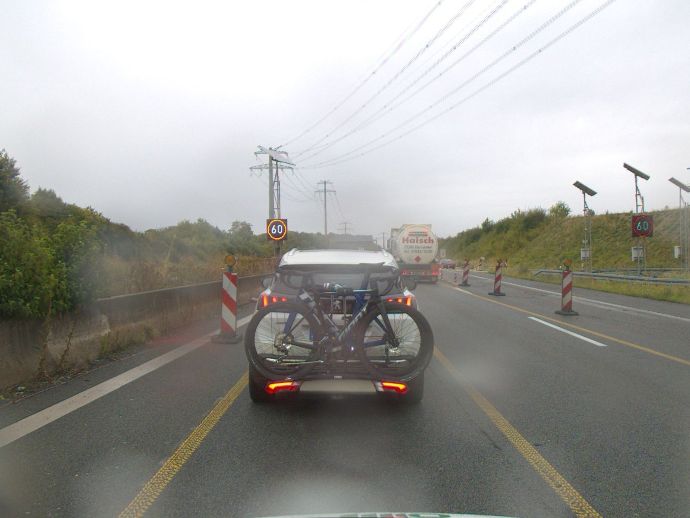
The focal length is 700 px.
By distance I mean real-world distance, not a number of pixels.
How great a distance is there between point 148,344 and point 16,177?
64440 millimetres

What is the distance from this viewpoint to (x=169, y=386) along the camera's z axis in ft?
27.3

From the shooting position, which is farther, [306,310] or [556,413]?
[556,413]

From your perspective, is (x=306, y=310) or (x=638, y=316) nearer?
(x=306, y=310)

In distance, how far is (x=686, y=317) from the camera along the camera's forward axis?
18.0 m

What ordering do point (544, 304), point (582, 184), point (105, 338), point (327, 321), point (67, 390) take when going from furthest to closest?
point (582, 184) → point (544, 304) → point (105, 338) → point (67, 390) → point (327, 321)

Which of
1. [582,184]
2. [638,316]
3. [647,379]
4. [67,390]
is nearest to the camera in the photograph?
[67,390]

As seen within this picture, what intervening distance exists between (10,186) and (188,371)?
212ft

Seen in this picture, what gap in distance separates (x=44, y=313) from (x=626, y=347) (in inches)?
367

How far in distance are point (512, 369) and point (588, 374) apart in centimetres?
101

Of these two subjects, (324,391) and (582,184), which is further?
(582,184)

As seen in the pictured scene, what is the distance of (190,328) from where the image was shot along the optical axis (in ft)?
47.9

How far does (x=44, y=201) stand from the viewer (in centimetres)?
7548

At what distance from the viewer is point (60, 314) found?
367 inches

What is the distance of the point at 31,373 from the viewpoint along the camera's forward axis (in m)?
8.23

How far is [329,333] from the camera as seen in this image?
6480 millimetres

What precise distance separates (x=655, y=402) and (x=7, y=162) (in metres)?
72.5

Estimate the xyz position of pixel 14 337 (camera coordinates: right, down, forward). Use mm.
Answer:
(-3845, 868, 8195)

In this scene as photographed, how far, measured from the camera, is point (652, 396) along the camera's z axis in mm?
7730

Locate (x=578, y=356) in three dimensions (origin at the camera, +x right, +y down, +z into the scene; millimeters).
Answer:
(3619, 1445, 10747)

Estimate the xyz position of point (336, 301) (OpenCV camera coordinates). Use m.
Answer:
(-0.08, 0.36, 6.30)

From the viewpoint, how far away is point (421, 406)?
5920mm

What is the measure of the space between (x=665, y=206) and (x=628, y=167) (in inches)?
1598
